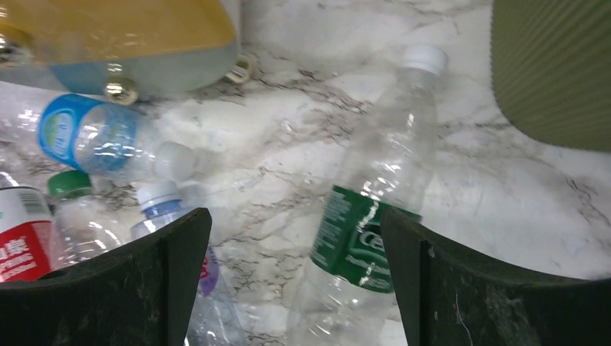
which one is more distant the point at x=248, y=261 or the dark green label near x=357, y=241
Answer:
The point at x=248, y=261
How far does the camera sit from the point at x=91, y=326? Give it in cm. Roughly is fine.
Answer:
7 cm
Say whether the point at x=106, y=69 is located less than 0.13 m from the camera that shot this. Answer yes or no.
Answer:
No
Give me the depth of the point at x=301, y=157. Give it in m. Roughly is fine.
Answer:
0.27 m
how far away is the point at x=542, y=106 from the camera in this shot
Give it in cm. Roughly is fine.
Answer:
19 cm
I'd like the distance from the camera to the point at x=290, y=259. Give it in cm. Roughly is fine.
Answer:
27 cm
